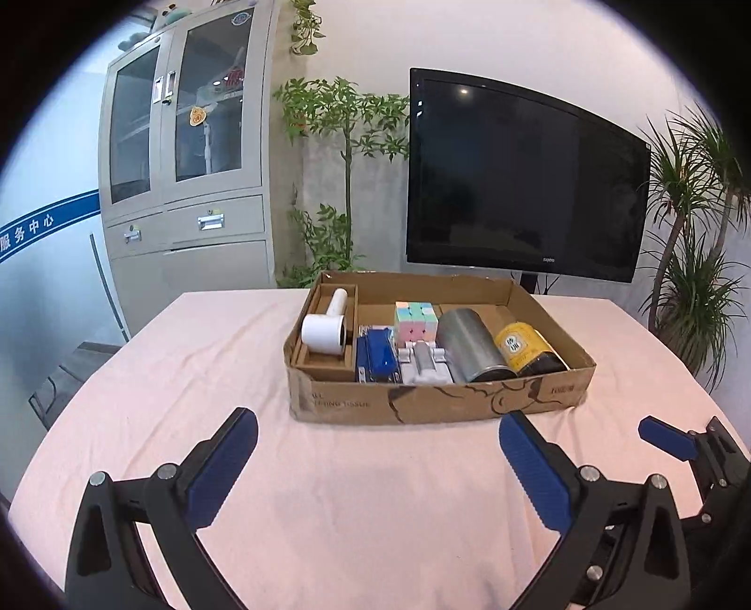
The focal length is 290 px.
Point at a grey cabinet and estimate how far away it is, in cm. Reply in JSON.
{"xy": [188, 155], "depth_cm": 70.7}
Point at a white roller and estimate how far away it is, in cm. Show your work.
Location: (324, 331)
Edge pixels: (303, 320), (344, 322)
Size in the image = √((344 - 303)² + (322 - 320)²) = 41 px
Actual size ≈ 6.0 cm
Depth = focal length · actual size / size in the image = 290 · 6.0 / 41 = 42.4 cm
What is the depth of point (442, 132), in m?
0.78
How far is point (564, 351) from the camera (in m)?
0.44
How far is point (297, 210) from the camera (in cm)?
109.4
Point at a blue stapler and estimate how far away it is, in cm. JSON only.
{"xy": [378, 354], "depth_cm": 35.6}
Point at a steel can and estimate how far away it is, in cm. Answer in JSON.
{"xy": [470, 345], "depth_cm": 39.1}
